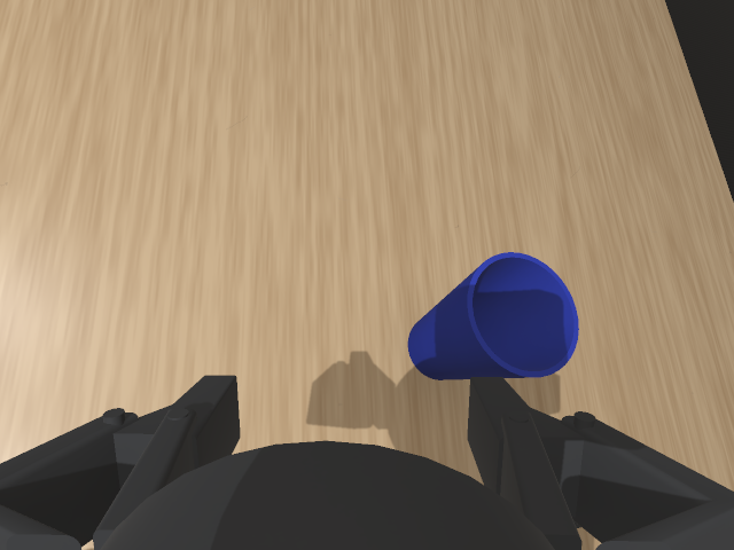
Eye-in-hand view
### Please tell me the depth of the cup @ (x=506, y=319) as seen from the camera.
29.3 cm.

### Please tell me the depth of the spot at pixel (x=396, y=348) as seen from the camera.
32.1 cm.

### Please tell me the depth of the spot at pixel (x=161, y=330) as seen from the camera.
27.9 cm.

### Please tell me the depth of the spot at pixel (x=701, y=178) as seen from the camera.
48.7 cm.

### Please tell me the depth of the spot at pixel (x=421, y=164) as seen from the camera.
38.0 cm.

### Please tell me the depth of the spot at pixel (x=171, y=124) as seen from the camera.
32.4 cm.

